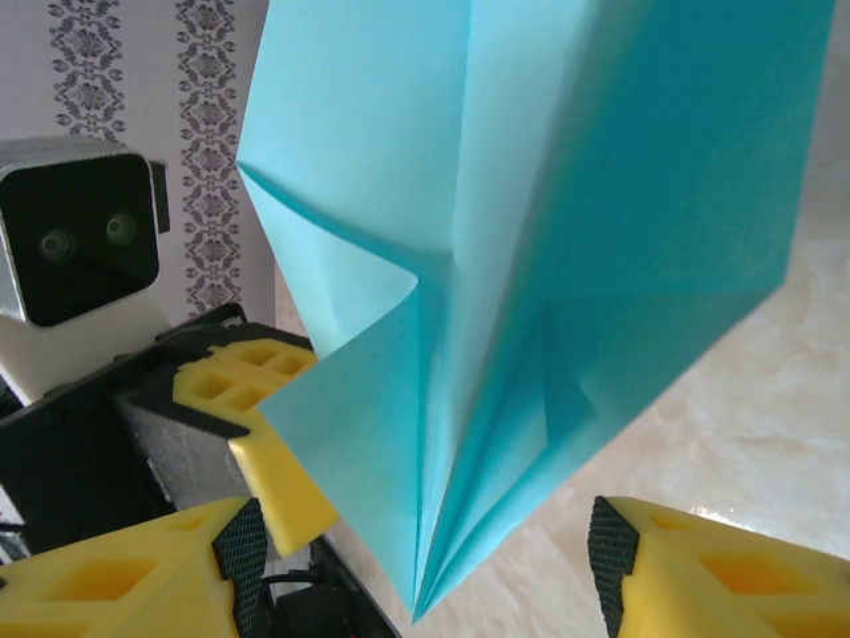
1. Is the turquoise-blue paper sheet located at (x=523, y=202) to your left, gripper-wise? (Y/N)
N.
2. From the fingertips, how far forward (along the gripper axis) is the turquoise-blue paper sheet, in meters? Reply in plain English.
Close to 0.02 m.
